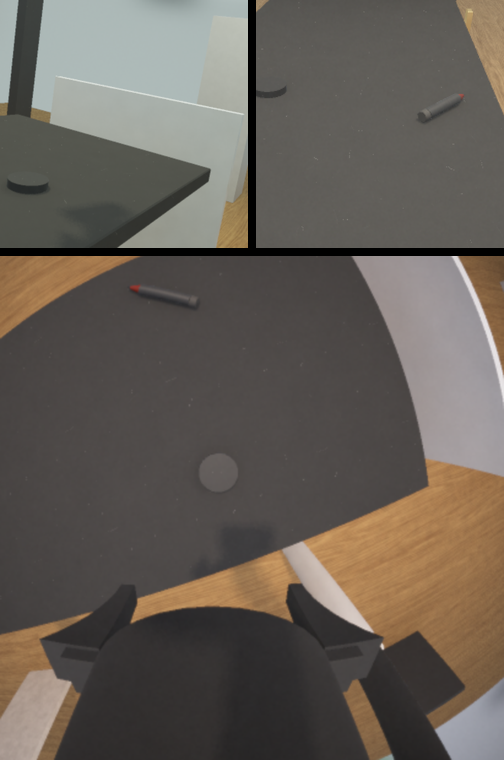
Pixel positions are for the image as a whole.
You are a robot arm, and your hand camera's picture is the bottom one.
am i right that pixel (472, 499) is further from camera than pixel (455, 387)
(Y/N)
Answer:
Y.
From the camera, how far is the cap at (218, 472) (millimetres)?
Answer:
391 millimeters.
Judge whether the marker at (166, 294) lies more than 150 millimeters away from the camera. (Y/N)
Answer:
Y.
